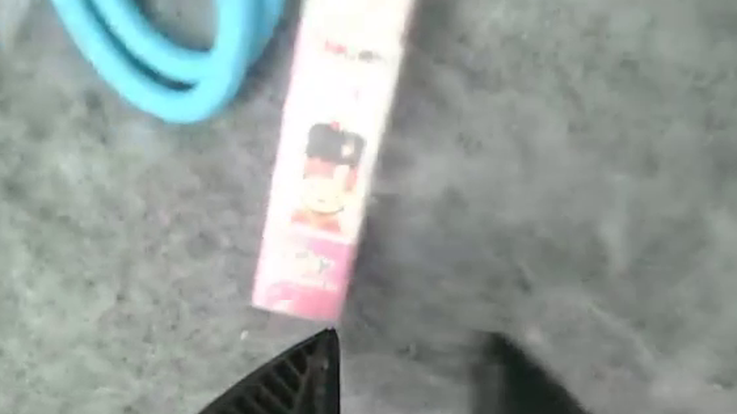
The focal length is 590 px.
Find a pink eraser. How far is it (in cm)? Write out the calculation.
Pixel: (356, 15)
Edge pixels: (280, 134), (377, 154)
Size in the image = sqrt((377 - 280)^2 + (154 - 134)^2) = 99 px
Physical size ≈ 1.6 cm
Depth = focal length * physical size / size in the image = 590 * 1.6 / 99 = 9.5 cm
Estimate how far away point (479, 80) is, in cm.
10.9
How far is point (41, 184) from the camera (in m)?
0.116
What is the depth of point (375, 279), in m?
0.123
